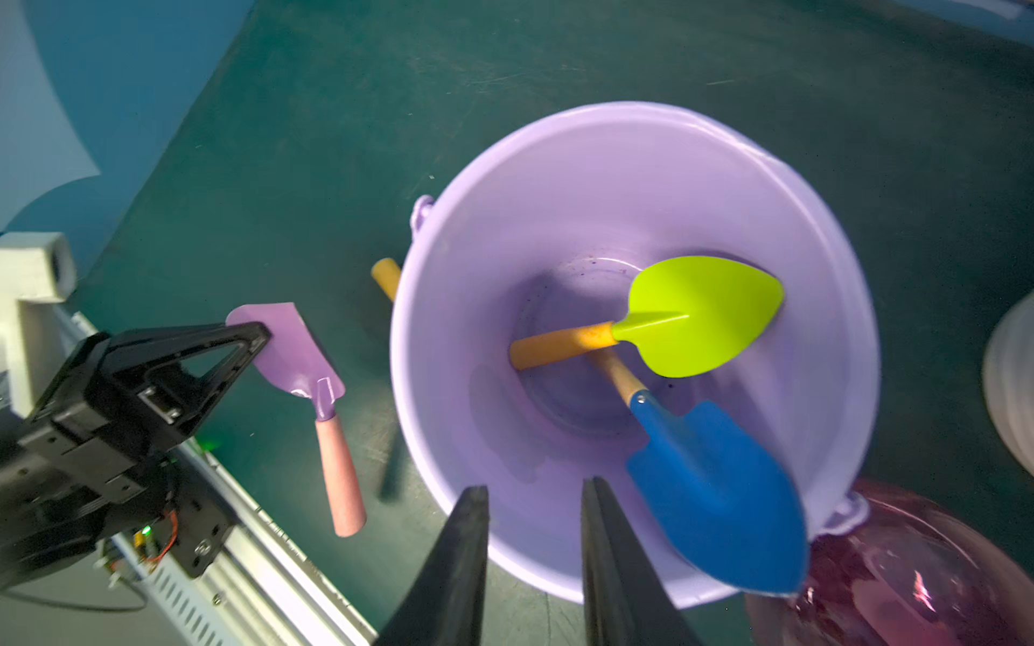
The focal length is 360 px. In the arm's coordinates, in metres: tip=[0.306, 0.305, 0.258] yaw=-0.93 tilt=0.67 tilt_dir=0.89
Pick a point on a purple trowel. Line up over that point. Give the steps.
Purple trowel: at (292, 364)
Going straight down, the gripper lands at: (570, 416)
Error right in the picture ≈ -0.201 m
Error up in the picture ≈ 0.039 m
Picture right, in the arm's axes = (cos(yaw), sin(yaw)) = (cos(-0.93), sin(-0.93)) = (0.598, -0.802)
Picture up, in the arm's axes = (-sin(yaw), cos(yaw)) = (0.802, 0.598)
Move = error right × picture right + error up × picture up = -0.201 × (0.598, -0.802) + 0.039 × (0.802, 0.598) = (-0.089, 0.185) m
Target = tip + move = (0.306, 0.305) + (-0.089, 0.185) = (0.217, 0.490) m
Distance to move = √((-0.089)² + 0.185²) = 0.205 m
Lined up before the move (within 0.02 m)? 0.205 ≥ 0.02, so no
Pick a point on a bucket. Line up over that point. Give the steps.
Bucket: at (615, 187)
Going straight down, the gripper lands at: (570, 416)
Error right in the picture ≈ 0.037 m
Error up in the picture ≈ 0.142 m
Picture right, in the arm's axes = (cos(yaw), sin(yaw)) = (cos(-0.93), sin(-0.93)) = (0.598, -0.802)
Picture up, in the arm's axes = (-sin(yaw), cos(yaw)) = (0.802, 0.598)
Move = error right × picture right + error up × picture up = 0.037 × (0.598, -0.802) + 0.142 × (0.802, 0.598) = (0.136, 0.055) m
Target = tip + move = (0.306, 0.305) + (0.136, 0.055) = (0.442, 0.360) m
Distance to move = √(0.136² + 0.055²) = 0.147 m
Lined up before the move (within 0.02 m)? 0.147 ≥ 0.02, so no
